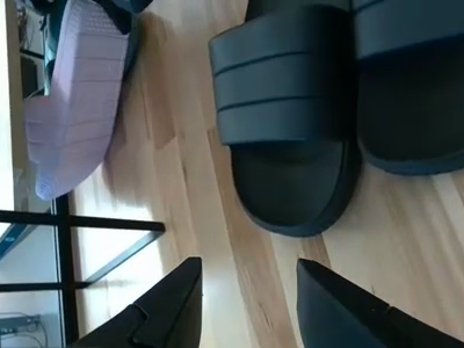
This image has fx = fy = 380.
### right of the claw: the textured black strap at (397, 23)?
Yes

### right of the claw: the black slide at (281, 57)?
Yes

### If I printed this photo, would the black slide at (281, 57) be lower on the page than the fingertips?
No

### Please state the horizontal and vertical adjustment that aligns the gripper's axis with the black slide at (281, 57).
Right: 0.026 metres, then up: 0.066 metres

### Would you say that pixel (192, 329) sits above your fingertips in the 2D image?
No

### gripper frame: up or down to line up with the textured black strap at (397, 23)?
Up

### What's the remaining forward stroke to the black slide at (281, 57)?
0.147 metres

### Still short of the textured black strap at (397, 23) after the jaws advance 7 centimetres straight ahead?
Yes

